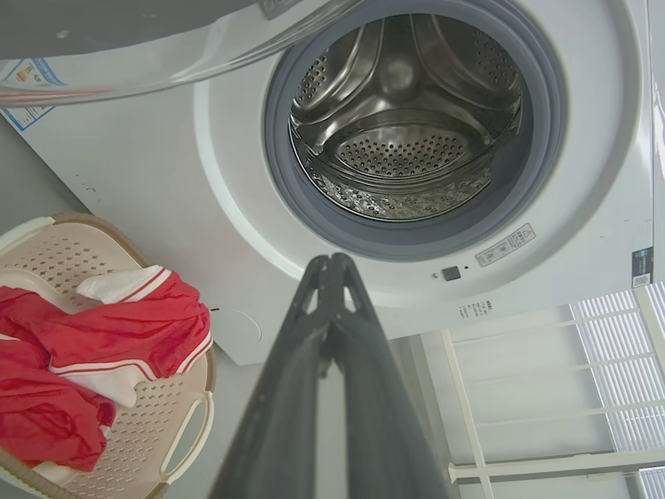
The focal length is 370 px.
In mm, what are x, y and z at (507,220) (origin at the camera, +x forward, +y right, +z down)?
(473, 227, -38)

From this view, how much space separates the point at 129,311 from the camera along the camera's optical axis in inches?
17.73

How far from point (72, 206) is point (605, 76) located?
0.704 meters

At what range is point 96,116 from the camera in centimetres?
44.8

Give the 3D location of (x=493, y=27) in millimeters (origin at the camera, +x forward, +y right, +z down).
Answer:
(345, 156, -217)

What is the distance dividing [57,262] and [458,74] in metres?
0.722

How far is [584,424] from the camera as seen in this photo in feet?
6.217

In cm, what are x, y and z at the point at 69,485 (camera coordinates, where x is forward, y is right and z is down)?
(41.7, -30.5, 27.4)

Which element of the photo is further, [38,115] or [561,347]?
[561,347]

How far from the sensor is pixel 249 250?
54.5 cm

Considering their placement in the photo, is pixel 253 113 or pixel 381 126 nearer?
pixel 253 113

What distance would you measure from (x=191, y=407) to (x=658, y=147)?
637 mm

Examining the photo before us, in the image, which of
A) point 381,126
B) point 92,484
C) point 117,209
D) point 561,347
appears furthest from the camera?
point 561,347

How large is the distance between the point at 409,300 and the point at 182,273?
1.203ft

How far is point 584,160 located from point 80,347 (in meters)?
0.616

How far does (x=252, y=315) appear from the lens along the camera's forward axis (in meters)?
0.640

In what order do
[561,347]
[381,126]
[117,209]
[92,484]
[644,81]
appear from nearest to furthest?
[644,81]
[92,484]
[117,209]
[381,126]
[561,347]

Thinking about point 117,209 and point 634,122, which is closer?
point 634,122

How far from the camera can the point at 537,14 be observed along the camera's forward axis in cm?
33.3

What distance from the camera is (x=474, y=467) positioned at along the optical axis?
2.096m

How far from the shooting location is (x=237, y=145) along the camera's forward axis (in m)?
0.464

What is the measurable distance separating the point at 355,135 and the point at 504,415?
198.7cm

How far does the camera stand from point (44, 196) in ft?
1.696
